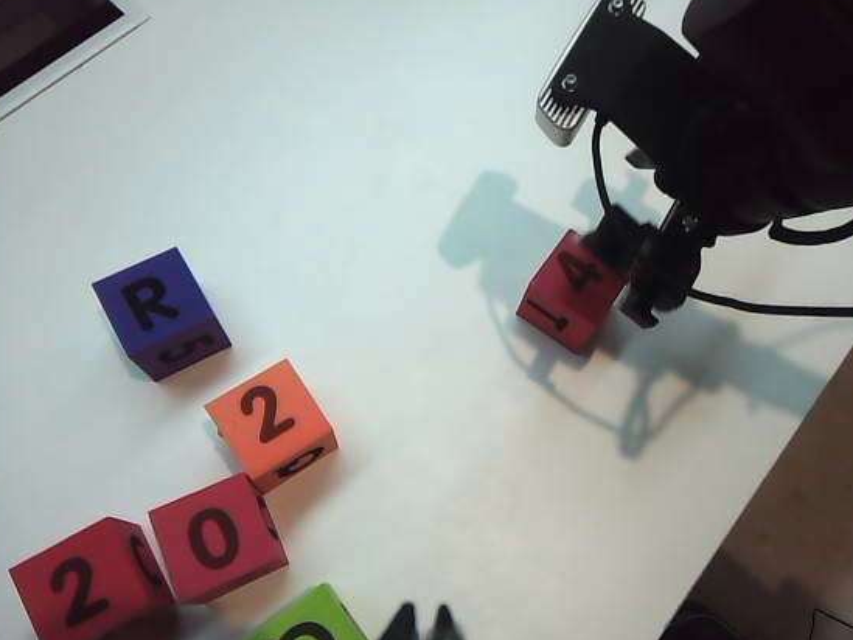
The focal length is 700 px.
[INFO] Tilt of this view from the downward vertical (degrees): 22
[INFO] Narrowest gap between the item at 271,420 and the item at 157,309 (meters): 0.040
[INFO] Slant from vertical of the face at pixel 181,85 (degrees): 90
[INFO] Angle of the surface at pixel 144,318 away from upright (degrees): 89
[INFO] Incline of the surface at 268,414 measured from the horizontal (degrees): 1
